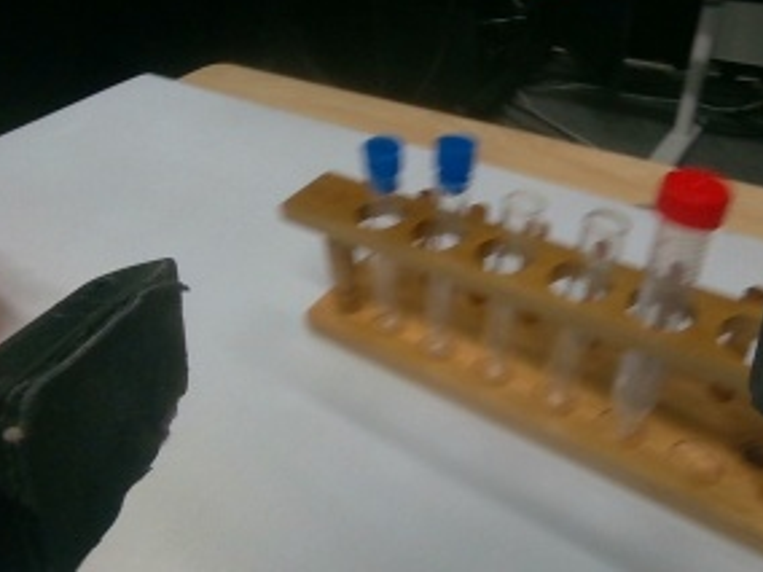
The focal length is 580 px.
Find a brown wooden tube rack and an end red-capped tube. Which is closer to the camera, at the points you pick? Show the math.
Brown wooden tube rack: pixel (707, 457), depth ≈ 23.2 cm
End red-capped tube: pixel (694, 194), depth ≈ 17.2 cm
Compare the depths: 17.2 < 23.2
Closer: end red-capped tube
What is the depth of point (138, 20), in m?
1.245
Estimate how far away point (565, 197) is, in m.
0.406
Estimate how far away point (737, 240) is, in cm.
36.1
